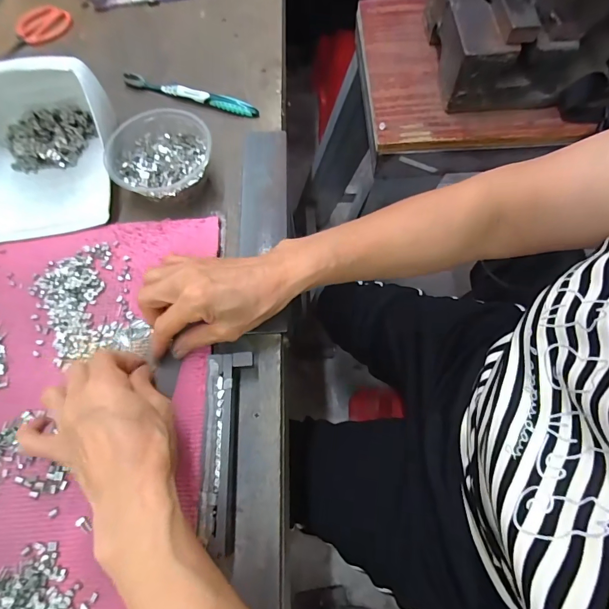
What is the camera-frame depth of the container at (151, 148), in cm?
41.4
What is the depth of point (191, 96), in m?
0.474
